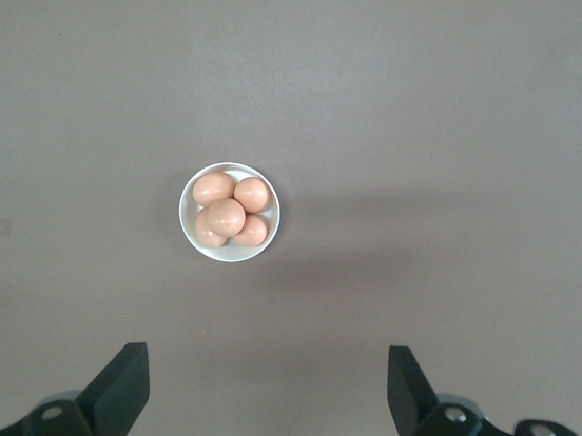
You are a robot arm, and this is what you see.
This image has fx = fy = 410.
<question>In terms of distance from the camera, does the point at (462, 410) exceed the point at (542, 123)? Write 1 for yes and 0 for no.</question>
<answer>0</answer>
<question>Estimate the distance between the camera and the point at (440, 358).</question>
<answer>560 mm.</answer>
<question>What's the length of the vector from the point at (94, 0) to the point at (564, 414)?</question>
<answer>828 mm.</answer>
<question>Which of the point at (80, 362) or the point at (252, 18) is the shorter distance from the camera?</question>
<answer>The point at (252, 18).</answer>
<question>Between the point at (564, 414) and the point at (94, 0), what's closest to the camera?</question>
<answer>The point at (94, 0).</answer>
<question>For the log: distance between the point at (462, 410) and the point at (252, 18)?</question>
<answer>480 mm.</answer>
